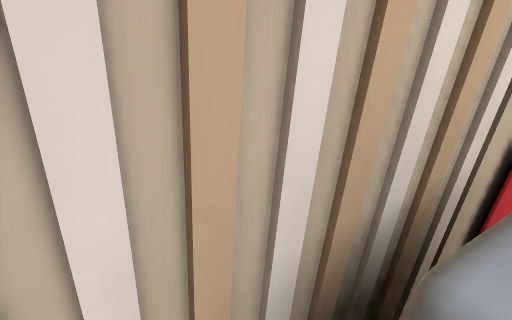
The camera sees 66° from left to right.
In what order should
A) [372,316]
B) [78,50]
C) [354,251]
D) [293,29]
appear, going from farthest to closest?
[372,316], [354,251], [293,29], [78,50]

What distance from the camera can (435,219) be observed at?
84.0cm

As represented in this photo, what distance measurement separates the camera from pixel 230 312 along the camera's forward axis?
0.547 meters

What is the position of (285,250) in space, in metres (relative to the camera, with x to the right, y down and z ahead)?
(0.039, 0.121, 0.525)

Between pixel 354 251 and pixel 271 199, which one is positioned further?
pixel 354 251

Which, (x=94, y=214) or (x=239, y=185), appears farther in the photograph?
(x=239, y=185)

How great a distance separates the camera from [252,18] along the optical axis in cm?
34.1

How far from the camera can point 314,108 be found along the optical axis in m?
0.423

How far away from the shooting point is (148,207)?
14.68 inches

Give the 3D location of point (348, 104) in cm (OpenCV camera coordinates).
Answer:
(11.3, -6.8, 47.9)

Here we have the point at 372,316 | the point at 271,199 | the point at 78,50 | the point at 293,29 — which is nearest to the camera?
the point at 78,50

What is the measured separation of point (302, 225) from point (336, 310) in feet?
1.117

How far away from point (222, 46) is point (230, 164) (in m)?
0.119

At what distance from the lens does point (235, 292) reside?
53.0 cm

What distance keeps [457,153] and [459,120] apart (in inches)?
4.90

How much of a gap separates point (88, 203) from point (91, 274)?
0.254 feet

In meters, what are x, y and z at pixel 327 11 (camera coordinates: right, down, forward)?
(0.067, -0.139, 0.368)

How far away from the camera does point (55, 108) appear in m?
0.266

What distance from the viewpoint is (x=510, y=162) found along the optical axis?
0.914 metres

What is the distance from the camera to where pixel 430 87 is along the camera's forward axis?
1.790ft

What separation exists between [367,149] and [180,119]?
0.281 m

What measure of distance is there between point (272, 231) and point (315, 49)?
0.764 feet

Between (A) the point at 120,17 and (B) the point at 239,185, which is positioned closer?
(A) the point at 120,17
